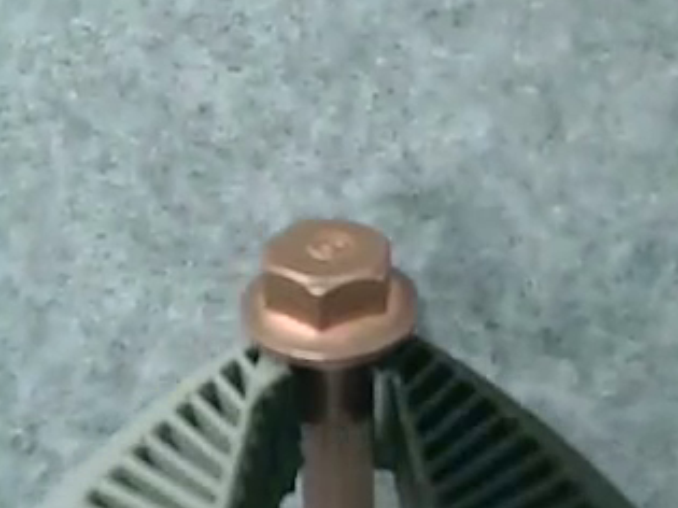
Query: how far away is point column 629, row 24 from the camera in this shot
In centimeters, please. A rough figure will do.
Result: Roughly 17 centimeters.
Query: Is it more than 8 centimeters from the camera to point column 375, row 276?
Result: Yes
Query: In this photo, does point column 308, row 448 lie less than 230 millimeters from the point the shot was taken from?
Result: Yes
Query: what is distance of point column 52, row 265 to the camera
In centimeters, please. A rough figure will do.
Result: 17 centimeters or so.
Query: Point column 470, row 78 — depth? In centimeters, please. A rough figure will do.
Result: The depth is 17 centimeters.
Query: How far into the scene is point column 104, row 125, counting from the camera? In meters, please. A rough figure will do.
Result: The depth is 0.18 meters.
